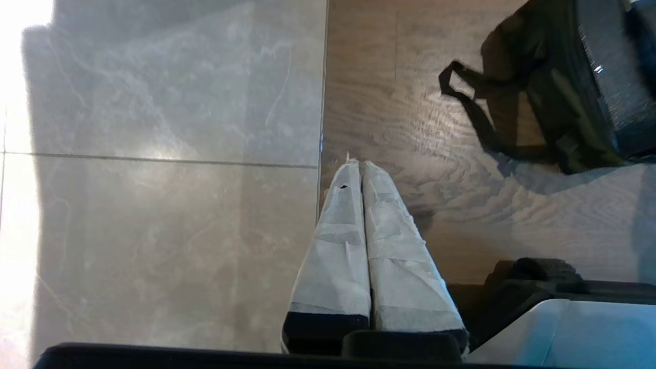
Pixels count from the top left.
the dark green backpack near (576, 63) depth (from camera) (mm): 441
